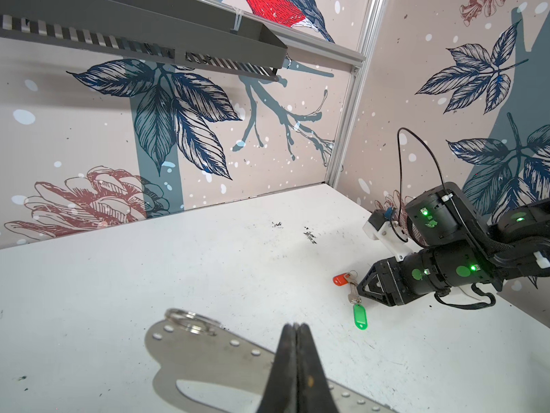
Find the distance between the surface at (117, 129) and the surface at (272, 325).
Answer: 47.1 cm
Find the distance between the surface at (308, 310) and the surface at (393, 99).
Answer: 63.4 cm
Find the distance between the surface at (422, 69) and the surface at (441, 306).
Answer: 57.1 cm
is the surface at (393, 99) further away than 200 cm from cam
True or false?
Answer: false
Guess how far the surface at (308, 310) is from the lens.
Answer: 41.6 cm
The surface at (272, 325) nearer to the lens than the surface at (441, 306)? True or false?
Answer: true
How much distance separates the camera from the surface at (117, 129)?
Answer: 50.1 cm
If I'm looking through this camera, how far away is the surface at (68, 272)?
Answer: 42.5 cm
